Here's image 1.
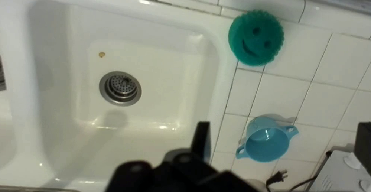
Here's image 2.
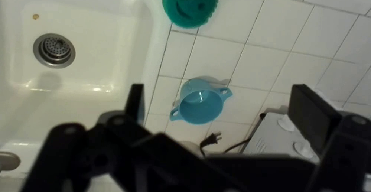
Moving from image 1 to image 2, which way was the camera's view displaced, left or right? Right.
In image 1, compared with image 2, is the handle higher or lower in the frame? Lower.
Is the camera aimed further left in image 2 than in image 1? No.
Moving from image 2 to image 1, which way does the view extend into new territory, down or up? Up.
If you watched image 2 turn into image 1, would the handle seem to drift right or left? Right.
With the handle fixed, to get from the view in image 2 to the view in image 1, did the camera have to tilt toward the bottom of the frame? No.
